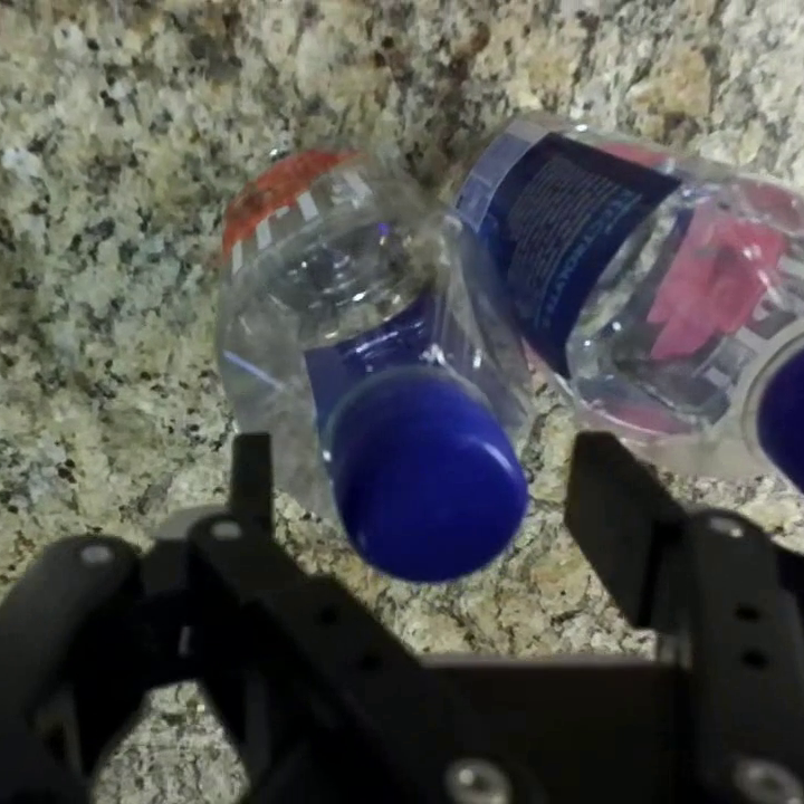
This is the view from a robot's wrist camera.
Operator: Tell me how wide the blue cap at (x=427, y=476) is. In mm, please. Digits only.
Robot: 29
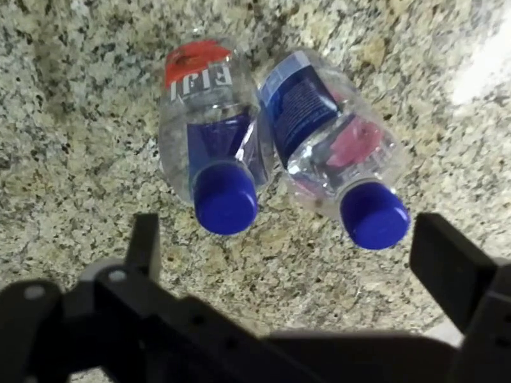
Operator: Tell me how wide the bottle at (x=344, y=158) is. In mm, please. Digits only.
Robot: 63
